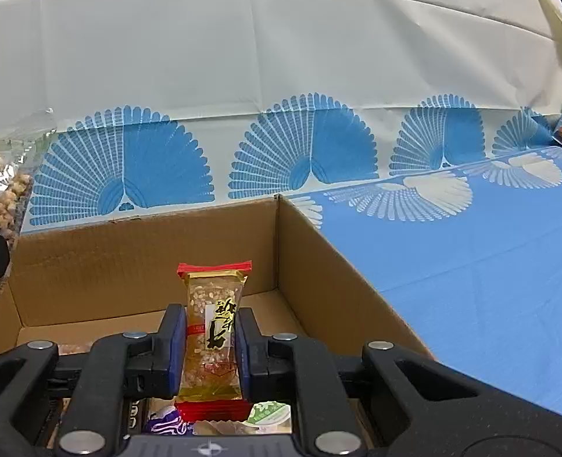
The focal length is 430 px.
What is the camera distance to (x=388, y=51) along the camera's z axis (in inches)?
28.31

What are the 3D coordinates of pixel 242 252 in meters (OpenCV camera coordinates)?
(-0.037, 0.022, 0.409)

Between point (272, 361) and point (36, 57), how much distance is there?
0.60 meters

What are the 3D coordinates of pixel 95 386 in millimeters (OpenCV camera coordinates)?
(-33, 29, 70)

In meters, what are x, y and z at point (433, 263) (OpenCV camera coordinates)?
(0.194, 0.044, 0.524)

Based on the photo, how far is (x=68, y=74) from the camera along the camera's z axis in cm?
53.3

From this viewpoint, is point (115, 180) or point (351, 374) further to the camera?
point (115, 180)

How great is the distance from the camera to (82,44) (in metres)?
0.53

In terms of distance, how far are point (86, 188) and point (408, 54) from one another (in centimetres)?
60.4

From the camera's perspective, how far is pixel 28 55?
0.50m

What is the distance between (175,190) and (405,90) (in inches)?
17.82

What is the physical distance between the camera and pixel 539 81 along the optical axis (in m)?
0.90

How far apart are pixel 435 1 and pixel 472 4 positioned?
4.71 inches

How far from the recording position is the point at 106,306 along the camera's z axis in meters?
0.39

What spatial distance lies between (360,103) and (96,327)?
1.819 ft

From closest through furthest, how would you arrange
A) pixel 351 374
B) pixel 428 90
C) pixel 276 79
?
1. pixel 351 374
2. pixel 276 79
3. pixel 428 90

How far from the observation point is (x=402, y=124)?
76.0 centimetres

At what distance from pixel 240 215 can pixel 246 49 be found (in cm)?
35.2

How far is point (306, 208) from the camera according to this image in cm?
66.2

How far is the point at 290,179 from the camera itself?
702 mm

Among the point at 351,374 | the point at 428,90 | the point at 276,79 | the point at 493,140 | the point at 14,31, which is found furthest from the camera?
the point at 493,140

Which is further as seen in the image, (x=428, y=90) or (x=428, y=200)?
(x=428, y=90)

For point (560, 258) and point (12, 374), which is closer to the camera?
point (12, 374)
